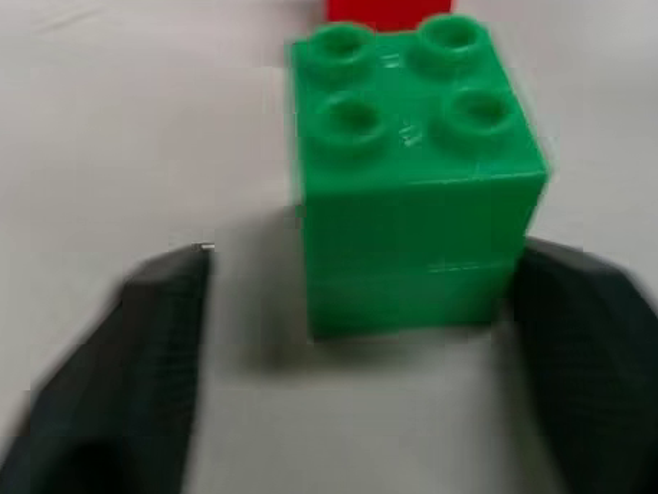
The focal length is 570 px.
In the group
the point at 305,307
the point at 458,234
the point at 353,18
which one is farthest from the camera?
the point at 353,18

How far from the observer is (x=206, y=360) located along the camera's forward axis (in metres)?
0.091

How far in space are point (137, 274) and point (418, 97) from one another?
0.052m

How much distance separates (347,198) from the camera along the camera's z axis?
0.226ft

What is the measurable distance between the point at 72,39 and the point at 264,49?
5.2 cm

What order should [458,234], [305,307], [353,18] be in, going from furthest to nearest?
[353,18] → [305,307] → [458,234]

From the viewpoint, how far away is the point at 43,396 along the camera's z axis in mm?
66

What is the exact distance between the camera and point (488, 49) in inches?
3.56

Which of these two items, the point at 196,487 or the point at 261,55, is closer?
the point at 196,487

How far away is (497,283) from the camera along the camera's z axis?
0.086m

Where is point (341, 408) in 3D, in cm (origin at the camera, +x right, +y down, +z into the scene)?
(0.2, 2.4, 8.6)

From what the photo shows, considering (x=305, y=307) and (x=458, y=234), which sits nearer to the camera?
(x=458, y=234)

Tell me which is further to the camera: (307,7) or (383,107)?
(307,7)

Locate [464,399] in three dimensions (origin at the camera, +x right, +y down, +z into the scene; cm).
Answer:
(2.0, 2.3, 8.7)

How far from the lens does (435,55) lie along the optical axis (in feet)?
0.281

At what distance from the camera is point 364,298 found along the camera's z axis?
3.35 inches

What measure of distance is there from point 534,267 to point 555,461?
3.0 centimetres

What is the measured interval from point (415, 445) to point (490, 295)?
2.5cm

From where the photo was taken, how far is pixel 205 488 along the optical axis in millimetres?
79

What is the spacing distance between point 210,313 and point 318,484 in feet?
0.109

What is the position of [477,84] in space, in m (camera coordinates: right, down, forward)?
(0.022, -0.024, 0.082)

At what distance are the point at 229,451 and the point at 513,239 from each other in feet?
0.164

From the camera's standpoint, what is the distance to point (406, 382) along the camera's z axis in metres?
0.089
